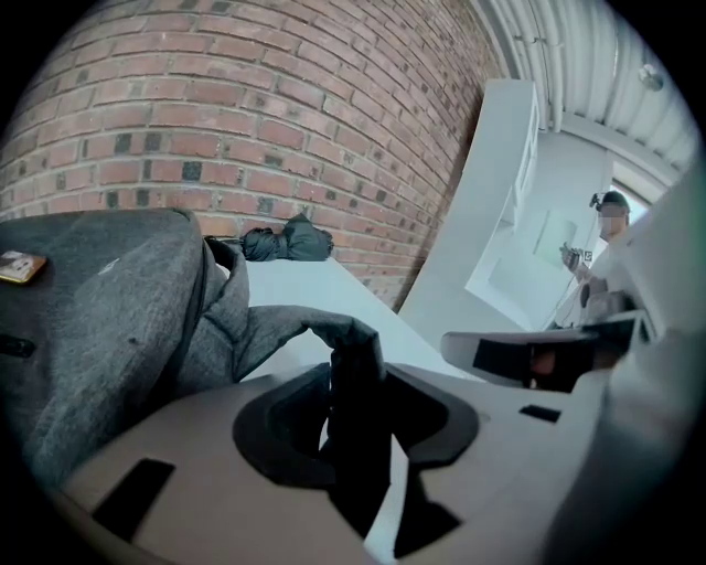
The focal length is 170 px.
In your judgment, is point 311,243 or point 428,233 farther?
point 428,233

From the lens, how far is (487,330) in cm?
61.3

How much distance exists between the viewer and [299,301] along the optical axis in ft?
0.934

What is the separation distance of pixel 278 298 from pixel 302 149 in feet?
1.165

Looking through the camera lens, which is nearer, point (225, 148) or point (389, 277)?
point (225, 148)

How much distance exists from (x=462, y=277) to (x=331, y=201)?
0.661 metres

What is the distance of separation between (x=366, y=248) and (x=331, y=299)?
1.200ft

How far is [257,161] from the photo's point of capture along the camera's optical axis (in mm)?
293

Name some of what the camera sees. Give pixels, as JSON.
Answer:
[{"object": "padded grey shoulder strap", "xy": [299, 330]}]

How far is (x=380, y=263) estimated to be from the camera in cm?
72.7

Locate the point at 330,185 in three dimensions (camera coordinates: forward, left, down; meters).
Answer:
(0.424, 0.063, -0.268)

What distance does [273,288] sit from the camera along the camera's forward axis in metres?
0.287

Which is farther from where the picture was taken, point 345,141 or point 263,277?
point 345,141

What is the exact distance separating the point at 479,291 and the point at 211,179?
104.2 cm

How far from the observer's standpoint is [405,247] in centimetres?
77.8

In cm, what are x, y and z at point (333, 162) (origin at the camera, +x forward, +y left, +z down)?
(39.0, 5.2, -32.1)

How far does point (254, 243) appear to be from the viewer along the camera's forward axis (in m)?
0.305

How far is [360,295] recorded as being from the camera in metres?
0.362
